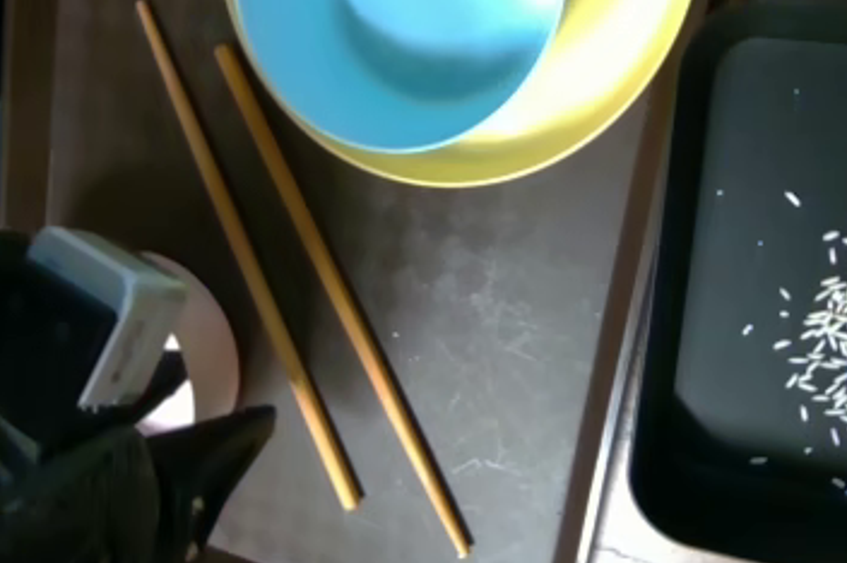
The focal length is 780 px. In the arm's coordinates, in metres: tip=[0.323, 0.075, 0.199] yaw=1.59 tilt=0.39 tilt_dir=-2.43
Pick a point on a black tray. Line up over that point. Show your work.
Black tray: at (737, 494)
Going straight down, the gripper lands at: (668, 242)
Error right in the picture ≈ 0.027 m
Error up in the picture ≈ -0.098 m
Picture right, in the arm's axes = (cos(yaw), sin(yaw)) = (cos(1.59), sin(1.59)) = (-0.019, 1.000)
Picture up, in the arm's axes = (-sin(yaw), cos(yaw)) = (-1.000, -0.019)
Move = error right × picture right + error up × picture up = 0.027 × (-0.019, 1.000) + (-0.098) × (-1.000, -0.019) = (0.097, 0.029) m
New position = tip + move = (0.323, 0.075) + (0.097, 0.029) = (0.420, 0.104) m
Distance to move = √(0.097² + 0.029²) = 0.101 m
Lined up already (within 0.02 m)? 0.101 ≥ 0.02, so no
